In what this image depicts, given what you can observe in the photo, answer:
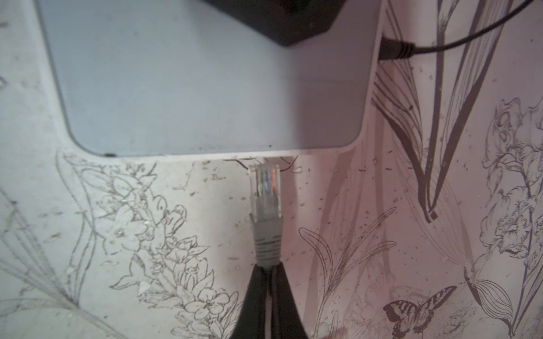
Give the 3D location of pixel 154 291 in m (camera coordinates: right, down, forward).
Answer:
(-0.058, 0.061, 0.098)

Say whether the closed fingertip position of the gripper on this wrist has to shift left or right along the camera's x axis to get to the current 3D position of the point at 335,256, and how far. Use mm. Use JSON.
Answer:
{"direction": "right", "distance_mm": 47}

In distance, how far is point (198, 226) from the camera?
0.312 feet

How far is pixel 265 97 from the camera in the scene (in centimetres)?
6.4

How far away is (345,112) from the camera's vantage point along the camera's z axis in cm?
7.3

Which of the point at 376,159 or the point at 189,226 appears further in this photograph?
the point at 376,159

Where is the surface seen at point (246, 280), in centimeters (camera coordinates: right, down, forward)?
(-1.2, 6.4, 11.3)

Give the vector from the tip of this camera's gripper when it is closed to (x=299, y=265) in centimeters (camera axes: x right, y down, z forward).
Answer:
(2.2, 0.9, 2.7)

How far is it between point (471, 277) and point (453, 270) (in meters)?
0.038

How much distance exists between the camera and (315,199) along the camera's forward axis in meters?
0.110

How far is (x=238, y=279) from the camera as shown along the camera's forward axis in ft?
0.364

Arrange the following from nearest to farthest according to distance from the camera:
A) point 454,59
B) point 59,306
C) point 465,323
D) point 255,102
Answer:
point 255,102, point 59,306, point 454,59, point 465,323

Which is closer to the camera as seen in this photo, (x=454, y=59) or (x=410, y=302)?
(x=454, y=59)

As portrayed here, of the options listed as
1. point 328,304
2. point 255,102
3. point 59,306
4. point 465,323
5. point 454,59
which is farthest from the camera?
point 465,323

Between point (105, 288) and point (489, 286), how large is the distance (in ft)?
1.140

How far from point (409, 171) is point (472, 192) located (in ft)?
0.250

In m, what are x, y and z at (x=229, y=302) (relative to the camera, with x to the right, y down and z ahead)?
(-0.022, 0.076, 0.114)

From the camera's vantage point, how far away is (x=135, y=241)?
0.291 ft

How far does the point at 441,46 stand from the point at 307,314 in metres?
0.178

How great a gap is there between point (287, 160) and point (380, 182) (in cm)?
6.7

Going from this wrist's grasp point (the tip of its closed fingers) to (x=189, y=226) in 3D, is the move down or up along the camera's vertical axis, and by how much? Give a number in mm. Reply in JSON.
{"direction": "up", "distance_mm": 22}

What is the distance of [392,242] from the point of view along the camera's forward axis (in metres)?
0.141

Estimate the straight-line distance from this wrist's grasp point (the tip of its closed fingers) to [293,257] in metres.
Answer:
0.030

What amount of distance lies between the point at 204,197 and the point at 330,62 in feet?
0.246

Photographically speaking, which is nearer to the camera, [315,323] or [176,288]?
[176,288]

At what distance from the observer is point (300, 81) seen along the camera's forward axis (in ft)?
0.214

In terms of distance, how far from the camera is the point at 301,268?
122mm
